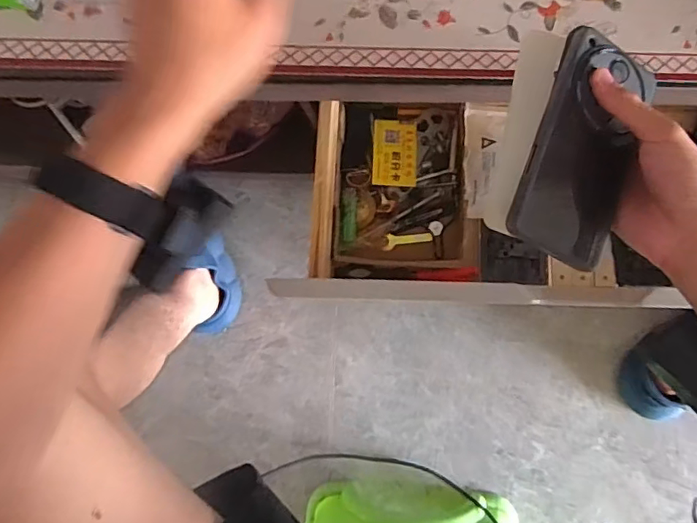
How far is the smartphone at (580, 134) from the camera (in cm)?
38.3
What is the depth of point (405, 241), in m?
0.672
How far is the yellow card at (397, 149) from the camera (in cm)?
67.4
